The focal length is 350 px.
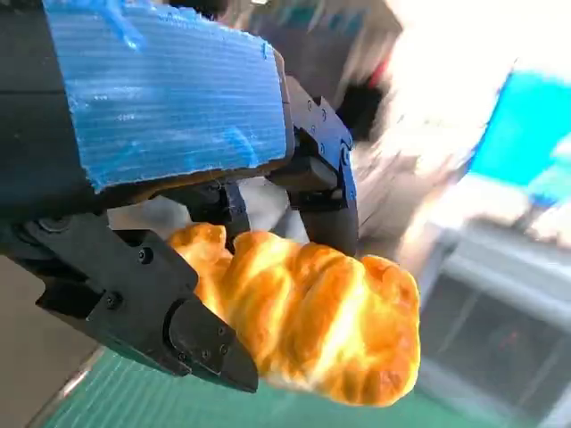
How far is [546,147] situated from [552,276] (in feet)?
1.110

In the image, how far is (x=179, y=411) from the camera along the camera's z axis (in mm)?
289

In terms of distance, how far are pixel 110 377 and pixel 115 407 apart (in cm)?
3.1

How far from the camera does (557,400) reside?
1.069m

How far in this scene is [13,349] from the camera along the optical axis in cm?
30.1

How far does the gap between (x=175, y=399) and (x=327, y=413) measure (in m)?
0.142

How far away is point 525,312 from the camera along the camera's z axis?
1.090m

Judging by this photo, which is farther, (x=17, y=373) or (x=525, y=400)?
(x=525, y=400)

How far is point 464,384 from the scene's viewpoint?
1246mm

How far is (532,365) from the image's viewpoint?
1.103 m

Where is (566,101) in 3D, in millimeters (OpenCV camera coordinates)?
(697, -285, 857)

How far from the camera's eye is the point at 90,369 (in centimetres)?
30.1

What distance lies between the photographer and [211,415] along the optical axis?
295 mm

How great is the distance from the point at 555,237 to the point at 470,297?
0.323m

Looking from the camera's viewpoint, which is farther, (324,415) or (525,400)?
(525,400)

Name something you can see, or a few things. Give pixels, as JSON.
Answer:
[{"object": "loaf", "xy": [312, 317]}]

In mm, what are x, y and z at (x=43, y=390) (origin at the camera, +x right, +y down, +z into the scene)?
(-191, 138, 274)

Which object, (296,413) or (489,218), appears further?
(489,218)
